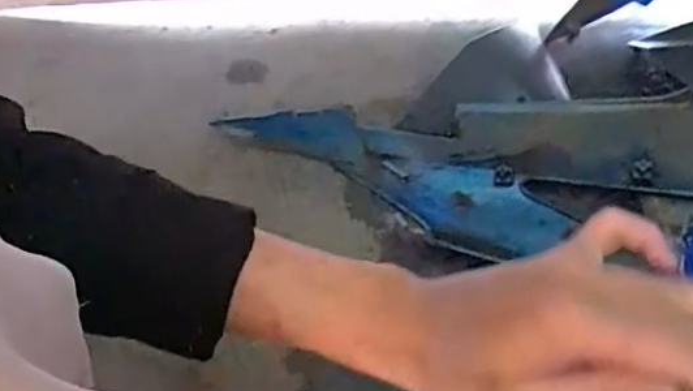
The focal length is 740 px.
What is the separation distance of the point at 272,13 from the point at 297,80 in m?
0.087

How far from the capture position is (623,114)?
2.305 ft

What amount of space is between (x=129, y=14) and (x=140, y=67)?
6.2 cm

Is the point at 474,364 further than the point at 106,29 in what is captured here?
No

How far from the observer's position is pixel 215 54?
0.830 meters

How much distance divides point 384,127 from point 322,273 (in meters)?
0.430

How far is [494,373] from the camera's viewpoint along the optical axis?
0.972ft

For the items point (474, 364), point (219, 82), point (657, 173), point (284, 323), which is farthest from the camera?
point (219, 82)

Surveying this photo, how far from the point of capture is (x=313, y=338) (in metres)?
0.346

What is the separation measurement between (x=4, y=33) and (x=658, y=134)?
2.232 feet

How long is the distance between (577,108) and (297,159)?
282mm

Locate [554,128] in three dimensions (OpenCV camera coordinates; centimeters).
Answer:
(20.6, -6.6, 72.2)

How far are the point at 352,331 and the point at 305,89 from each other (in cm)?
50.0

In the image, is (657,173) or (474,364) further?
(657,173)

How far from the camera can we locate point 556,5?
0.875m

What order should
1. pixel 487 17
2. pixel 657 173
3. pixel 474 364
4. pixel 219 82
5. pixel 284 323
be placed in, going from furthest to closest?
1. pixel 487 17
2. pixel 219 82
3. pixel 657 173
4. pixel 284 323
5. pixel 474 364

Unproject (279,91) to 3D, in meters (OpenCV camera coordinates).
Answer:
(-0.072, -0.111, 0.797)

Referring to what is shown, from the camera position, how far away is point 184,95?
0.784 m

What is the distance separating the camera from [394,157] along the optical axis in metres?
0.760

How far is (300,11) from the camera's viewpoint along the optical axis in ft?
2.711

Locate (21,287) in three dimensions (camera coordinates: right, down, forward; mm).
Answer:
(-90, 25, 209)

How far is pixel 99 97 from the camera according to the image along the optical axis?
771mm

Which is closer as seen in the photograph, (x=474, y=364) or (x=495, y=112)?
(x=474, y=364)
